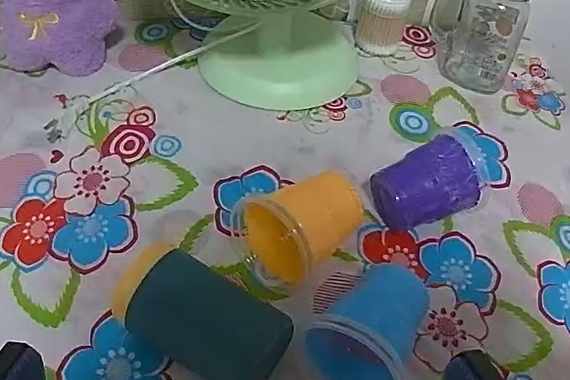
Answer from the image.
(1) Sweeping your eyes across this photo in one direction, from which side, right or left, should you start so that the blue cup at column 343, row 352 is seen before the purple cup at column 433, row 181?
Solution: left
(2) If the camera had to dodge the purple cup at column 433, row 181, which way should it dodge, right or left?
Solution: left
